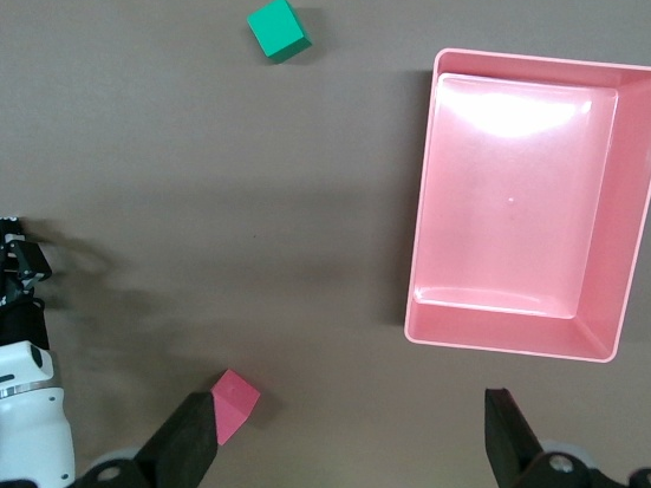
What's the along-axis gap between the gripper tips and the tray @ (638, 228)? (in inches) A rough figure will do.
13

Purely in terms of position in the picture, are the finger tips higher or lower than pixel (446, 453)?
higher

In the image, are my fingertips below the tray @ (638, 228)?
yes

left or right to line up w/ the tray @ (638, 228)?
right

